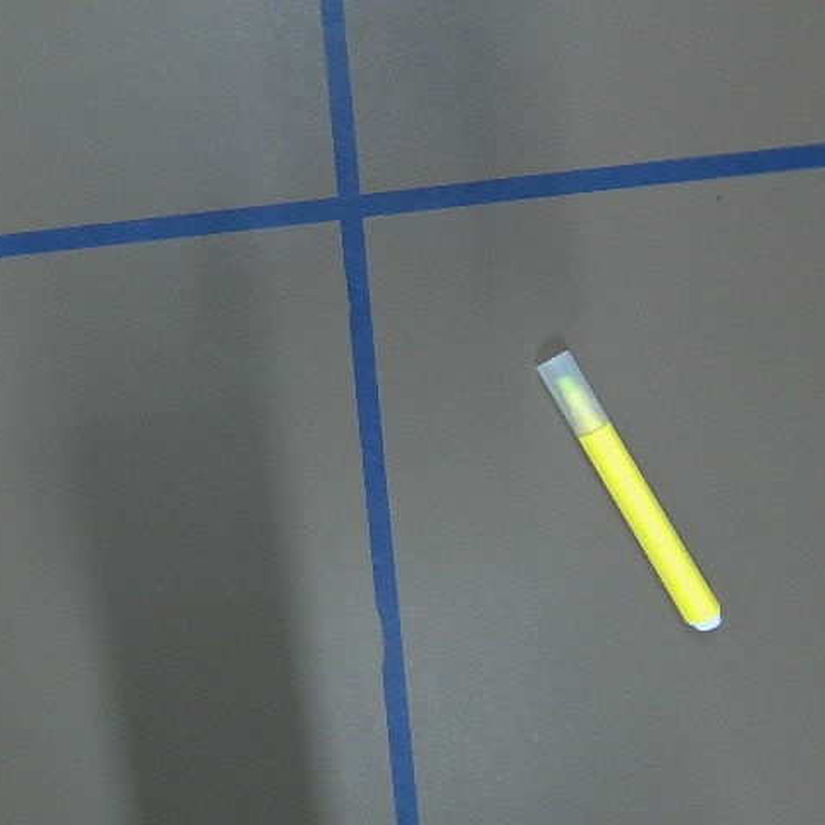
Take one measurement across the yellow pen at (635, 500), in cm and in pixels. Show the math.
Physical size ≈ 13.4 cm
Edges: (551, 359), (711, 628)
Size in pixels = sqrt((711 - 551)^2 + (628 - 359)^2) = 313 px
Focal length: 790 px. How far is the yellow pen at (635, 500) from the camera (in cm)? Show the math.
Distance = focal length * physical size / size in pixels = 790 * 13.4 / 313 = 33.8 cm
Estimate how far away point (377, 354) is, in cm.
35.6
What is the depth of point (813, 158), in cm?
34.3
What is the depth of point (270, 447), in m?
0.360
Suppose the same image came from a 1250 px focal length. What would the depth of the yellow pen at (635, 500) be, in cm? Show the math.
Distance = focal length * physical size / size in pixels = 1250 * 13.4 / 313 = 53.5 cm
